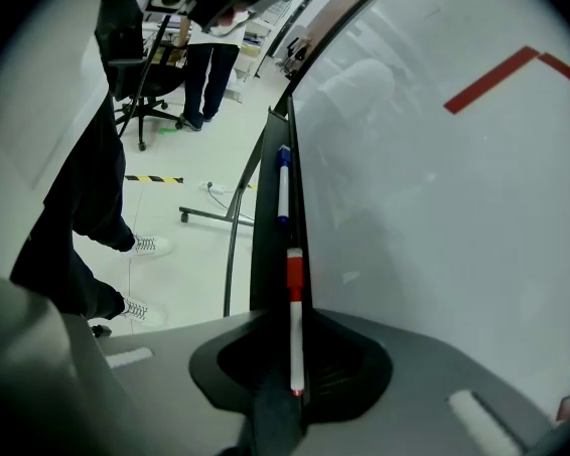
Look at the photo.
Compute the depth of the spot at 346,251 in camera coordinates. Measure in cm. Answer in JSON. Answer: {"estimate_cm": 9.0}
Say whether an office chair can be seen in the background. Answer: Yes, a black office chair on wheels is in the background.
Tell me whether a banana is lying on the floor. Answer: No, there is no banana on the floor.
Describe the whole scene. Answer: The gripper is at a whiteboard's dark tray, which holds a red-and-white marker and a blue-and-white marker. Red strips are visible on the white board. People in dark trousers stand on the pale floor to the left, with a black office chair behind.
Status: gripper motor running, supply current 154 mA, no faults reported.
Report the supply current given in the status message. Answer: The supply current is 154 mA.
At what distance from the camera does the whiteboard marker near 293,321 appear? Measure in cm. Answer in JSON. Answer: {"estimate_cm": 10.4}
